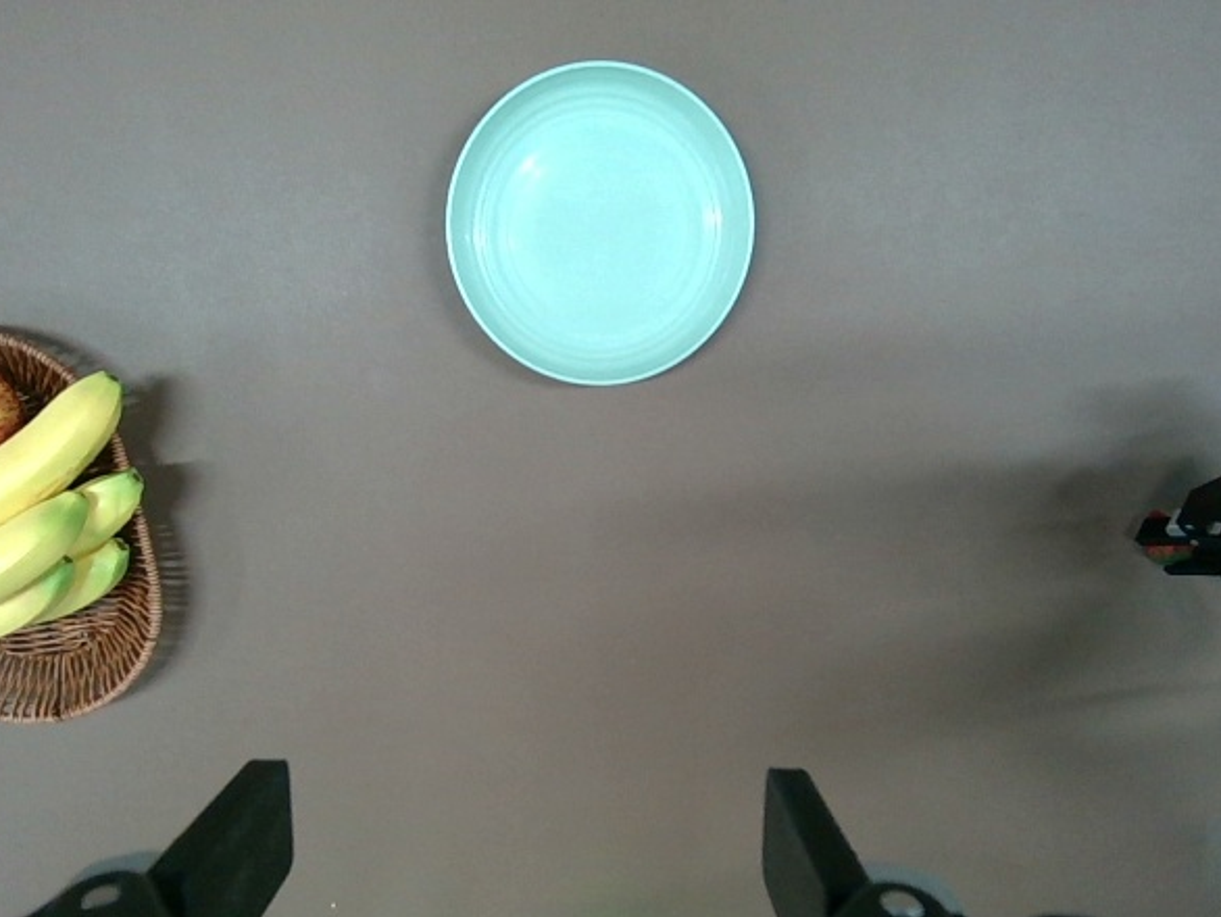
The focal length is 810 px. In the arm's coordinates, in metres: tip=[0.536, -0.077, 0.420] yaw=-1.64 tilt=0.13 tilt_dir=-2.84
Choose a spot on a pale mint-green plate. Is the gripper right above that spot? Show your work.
Pale mint-green plate: at (601, 221)
Spot straight below the gripper: (536, 473)
Offset right in the picture ≈ 0.048 m
Offset up in the picture ≈ 0.170 m
Picture right, in the arm's axes = (cos(yaw), sin(yaw)) = (cos(-1.64), sin(-1.64)) = (-0.069, -0.998)
Picture up, in the arm's axes = (-sin(yaw), cos(yaw)) = (0.998, -0.069)
Move = offset right × picture right + offset up × picture up = 0.048 × (-0.069, -0.998) + 0.170 × (0.998, -0.069) = (0.166, -0.060) m
Target = tip + move = (0.536, -0.077) + (0.166, -0.060) = (0.702, -0.137) m
Length of the move = √(0.166² + (-0.060)²) = 0.177 m
Lined up (within 0.02 m)? 0.177 ≥ 0.02, so no
